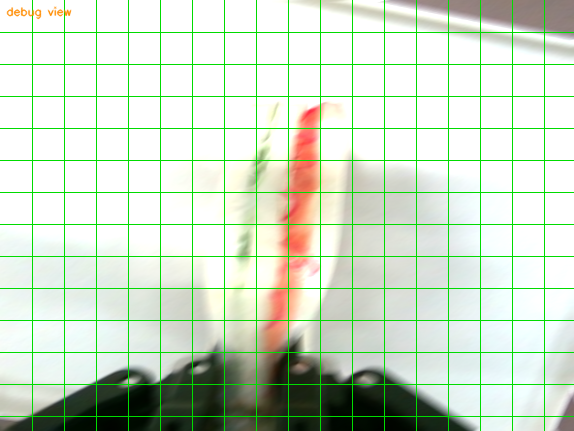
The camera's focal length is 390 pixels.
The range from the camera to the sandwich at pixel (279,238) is 13.9 centimetres.
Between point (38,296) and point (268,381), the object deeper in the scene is point (38,296).
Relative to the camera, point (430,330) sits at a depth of 23.7 centimetres.
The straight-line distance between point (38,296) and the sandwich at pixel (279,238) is 17.5 centimetres.
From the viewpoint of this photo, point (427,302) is 23.1 centimetres away.
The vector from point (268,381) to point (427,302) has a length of 14.1 centimetres.
